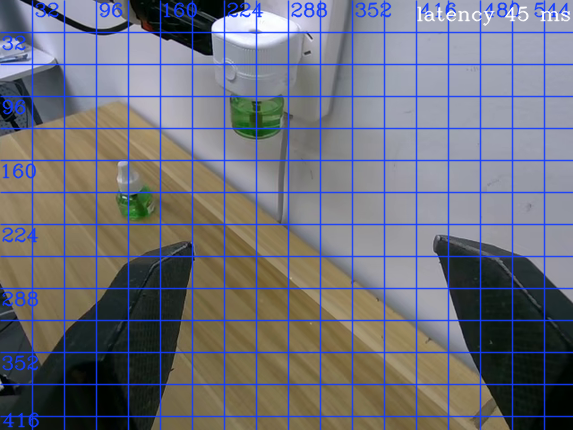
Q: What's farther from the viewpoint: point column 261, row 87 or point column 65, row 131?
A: point column 65, row 131
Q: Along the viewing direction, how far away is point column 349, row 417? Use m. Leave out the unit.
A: 0.325
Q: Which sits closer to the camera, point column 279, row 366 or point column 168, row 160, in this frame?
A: point column 279, row 366
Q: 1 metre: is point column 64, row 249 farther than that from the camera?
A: no
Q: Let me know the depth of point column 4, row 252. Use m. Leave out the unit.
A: 0.446
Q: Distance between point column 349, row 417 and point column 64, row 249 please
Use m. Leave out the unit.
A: 0.399
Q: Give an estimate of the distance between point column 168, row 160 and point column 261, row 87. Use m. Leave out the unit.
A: 0.399
